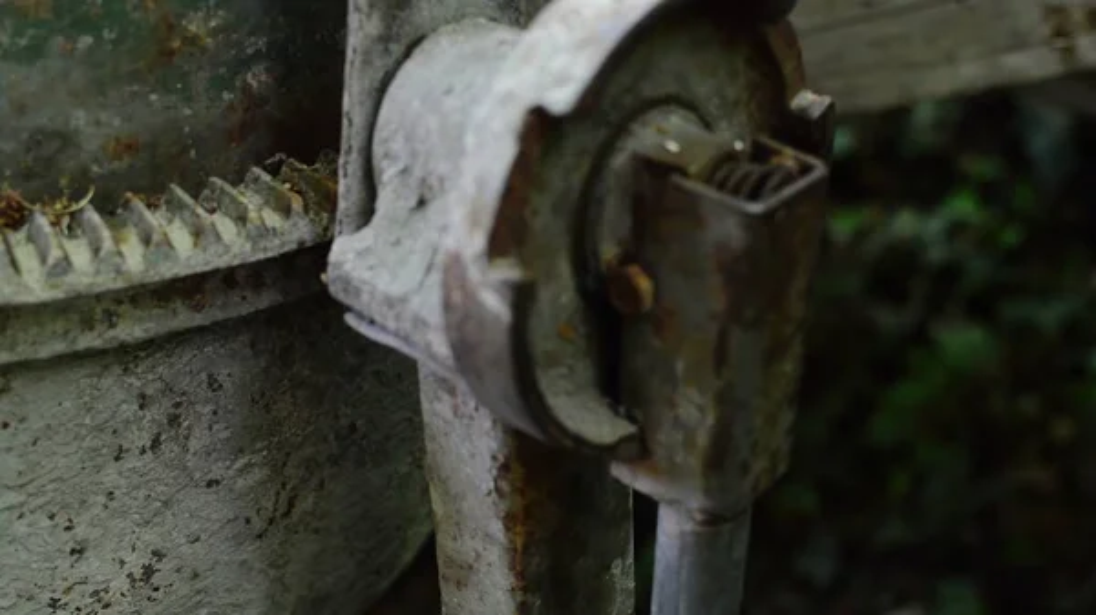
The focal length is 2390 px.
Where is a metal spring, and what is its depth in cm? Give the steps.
Location: (751, 177)
Endpoints: (709, 177), (797, 177)
Size in pixels = 797 - 709 = 88 px
Actual size ≈ 3.0 cm
Distance from the camera = focal length × actual size / size in pixels = 2390 × 3.0 / 88 = 81.5 cm
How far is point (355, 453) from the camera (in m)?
1.084
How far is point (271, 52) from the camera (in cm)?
99.2
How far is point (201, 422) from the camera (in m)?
1.014
